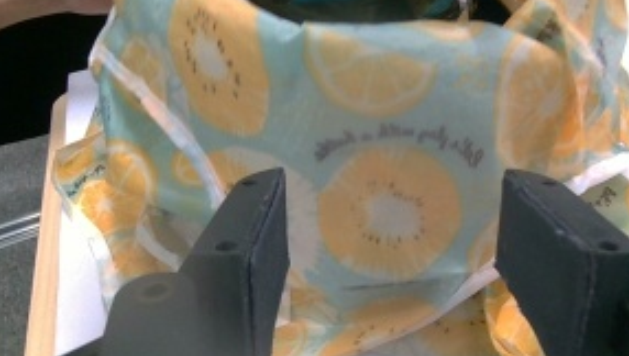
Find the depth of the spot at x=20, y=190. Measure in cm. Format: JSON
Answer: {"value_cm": 139}
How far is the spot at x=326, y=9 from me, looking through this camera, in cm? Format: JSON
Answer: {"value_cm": 15}
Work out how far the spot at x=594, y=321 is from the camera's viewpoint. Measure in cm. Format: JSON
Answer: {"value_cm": 7}
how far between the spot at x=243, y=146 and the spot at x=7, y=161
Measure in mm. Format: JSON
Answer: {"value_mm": 1624}
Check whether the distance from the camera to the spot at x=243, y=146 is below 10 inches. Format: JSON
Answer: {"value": true}
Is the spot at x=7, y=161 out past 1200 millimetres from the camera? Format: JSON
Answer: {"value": true}
